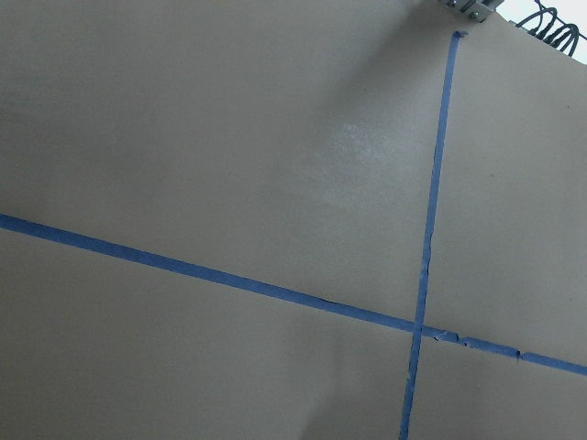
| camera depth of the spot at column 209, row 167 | 366 millimetres. |
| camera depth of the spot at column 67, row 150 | 329 millimetres. |
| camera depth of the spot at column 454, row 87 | 481 millimetres. |
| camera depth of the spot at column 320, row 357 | 369 millimetres. |
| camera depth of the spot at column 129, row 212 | 337 millimetres. |
